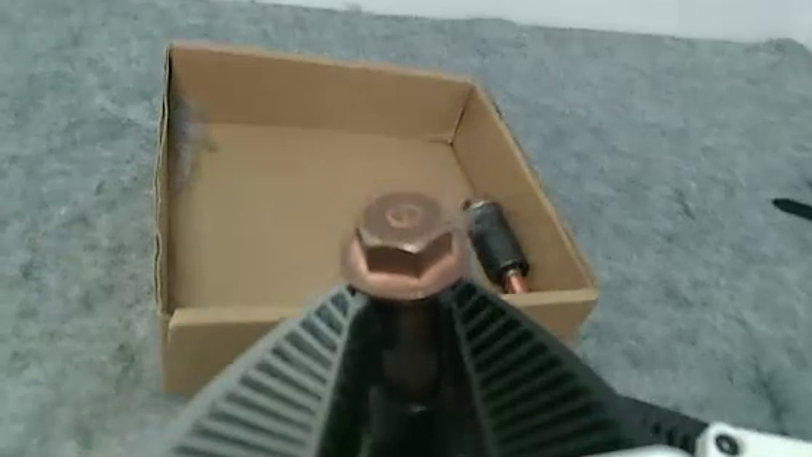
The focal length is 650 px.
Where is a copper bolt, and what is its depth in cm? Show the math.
Position in the image: (405, 245)
Opposite edges: (382, 356), (422, 195)
Size in pixels = sqrt((422 - 382)^2 + (356 - 195)^2) = 166 px
True size ≈ 3.0 cm
Distance from the camera = focal length * true size / size in pixels = 650 * 3.0 / 166 = 11.7 cm
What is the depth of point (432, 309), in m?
0.115
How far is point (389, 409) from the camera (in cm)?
12.6
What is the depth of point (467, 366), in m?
0.097
